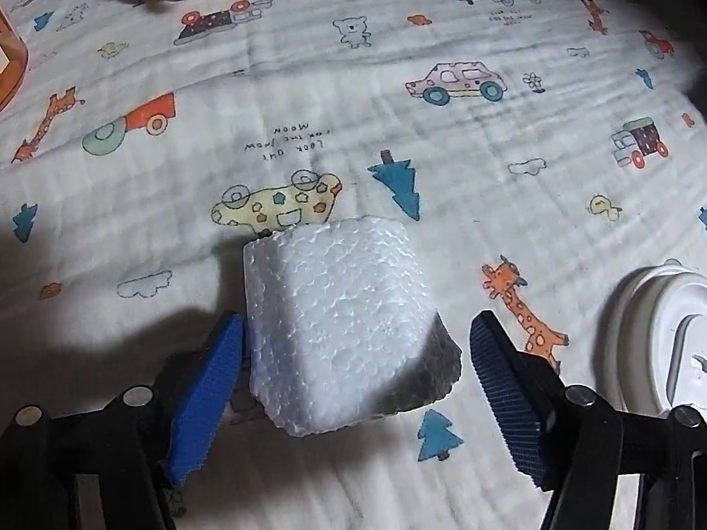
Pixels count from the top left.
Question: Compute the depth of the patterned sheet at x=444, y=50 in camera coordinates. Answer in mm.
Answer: 201 millimetres

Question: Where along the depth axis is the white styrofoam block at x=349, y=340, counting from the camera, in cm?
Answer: 10.7 centimetres

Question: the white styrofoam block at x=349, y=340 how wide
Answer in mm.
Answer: 55 millimetres

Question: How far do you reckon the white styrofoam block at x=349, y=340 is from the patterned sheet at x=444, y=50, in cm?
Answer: 16.3 centimetres

